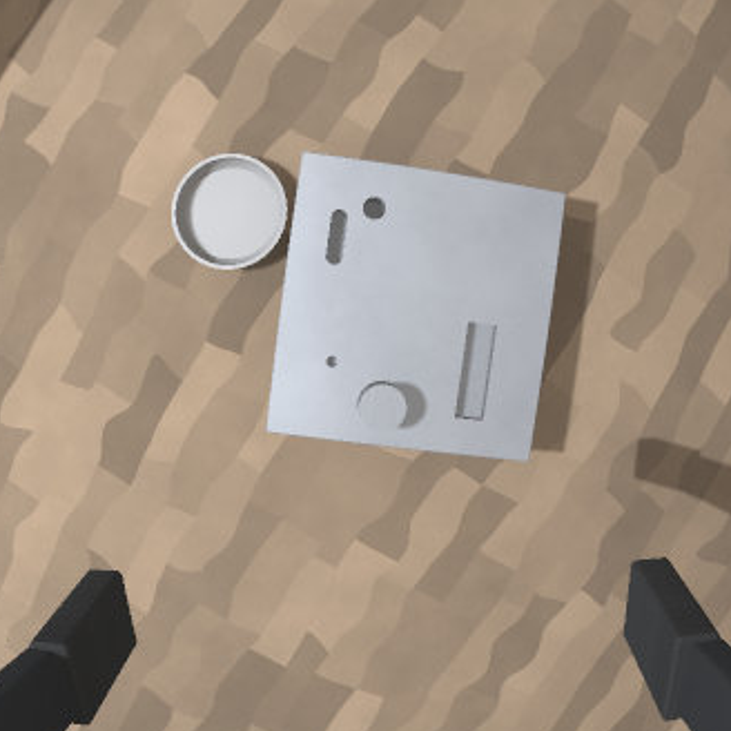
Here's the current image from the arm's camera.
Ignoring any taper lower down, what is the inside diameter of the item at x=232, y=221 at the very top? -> 2.4 inches.
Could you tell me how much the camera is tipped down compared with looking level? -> 84 degrees.
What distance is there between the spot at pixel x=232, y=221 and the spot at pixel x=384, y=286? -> 3.8 inches.
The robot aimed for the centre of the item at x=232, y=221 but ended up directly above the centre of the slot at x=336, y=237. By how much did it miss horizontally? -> 2.4 inches.
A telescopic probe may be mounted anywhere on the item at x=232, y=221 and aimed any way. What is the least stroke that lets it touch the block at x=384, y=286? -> 0.2 inches.
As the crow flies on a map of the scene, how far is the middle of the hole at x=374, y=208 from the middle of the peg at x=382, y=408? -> 4.0 inches.
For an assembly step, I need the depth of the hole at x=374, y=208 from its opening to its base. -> 0.7 inches.
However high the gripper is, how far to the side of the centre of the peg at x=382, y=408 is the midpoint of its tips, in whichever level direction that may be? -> 0.9 inches.
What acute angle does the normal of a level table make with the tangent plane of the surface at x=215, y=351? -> 90 degrees.
